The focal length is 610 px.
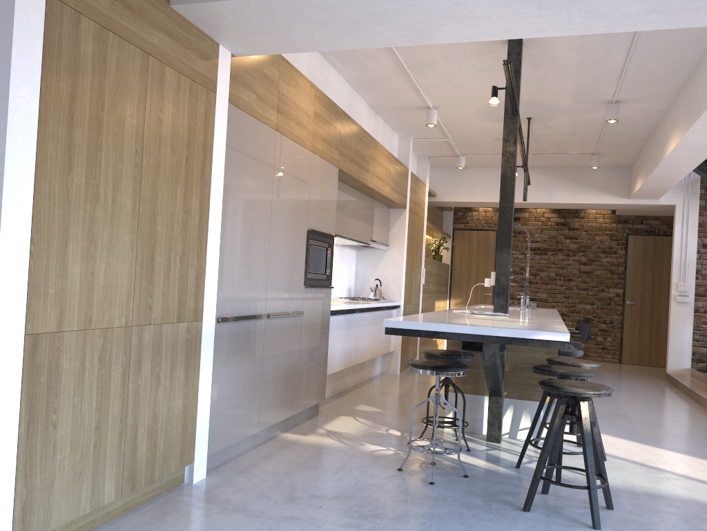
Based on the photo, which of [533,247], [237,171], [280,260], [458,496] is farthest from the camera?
[533,247]

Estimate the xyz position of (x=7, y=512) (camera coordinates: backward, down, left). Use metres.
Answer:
(-2.03, 0.79, 1.15)

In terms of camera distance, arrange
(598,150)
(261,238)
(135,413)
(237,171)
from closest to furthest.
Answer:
(135,413) < (237,171) < (261,238) < (598,150)

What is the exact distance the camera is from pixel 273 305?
391cm

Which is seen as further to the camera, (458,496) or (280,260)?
(280,260)

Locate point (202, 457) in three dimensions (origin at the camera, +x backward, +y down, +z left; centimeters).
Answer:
(-319, 95, 79)

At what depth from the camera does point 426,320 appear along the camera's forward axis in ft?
9.71

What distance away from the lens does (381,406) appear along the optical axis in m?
5.38

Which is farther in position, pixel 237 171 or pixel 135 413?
pixel 237 171

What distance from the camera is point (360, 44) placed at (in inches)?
120

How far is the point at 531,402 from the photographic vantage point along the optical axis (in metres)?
4.44

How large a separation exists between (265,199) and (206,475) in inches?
63.6

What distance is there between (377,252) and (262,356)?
3.84 meters

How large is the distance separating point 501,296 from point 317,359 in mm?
1471

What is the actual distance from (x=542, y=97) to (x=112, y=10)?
4259mm

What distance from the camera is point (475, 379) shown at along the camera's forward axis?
180 inches

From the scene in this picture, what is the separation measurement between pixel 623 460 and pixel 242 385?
8.37 ft

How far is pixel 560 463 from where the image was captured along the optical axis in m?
3.47

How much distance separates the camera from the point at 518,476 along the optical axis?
11.7ft

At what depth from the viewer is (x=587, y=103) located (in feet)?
18.8

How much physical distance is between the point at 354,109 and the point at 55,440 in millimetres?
4289

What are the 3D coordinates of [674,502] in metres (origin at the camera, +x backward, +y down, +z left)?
(-3.25, 1.21, -1.70)

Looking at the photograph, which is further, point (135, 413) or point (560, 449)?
point (560, 449)
